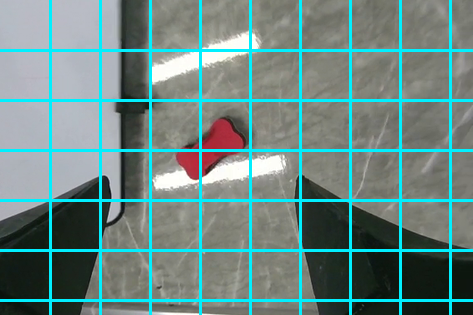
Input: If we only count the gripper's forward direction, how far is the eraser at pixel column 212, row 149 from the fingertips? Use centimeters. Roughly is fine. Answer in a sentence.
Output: For the fingertips to be even with the eraser at pixel column 212, row 149, the arm must advance 12 cm.
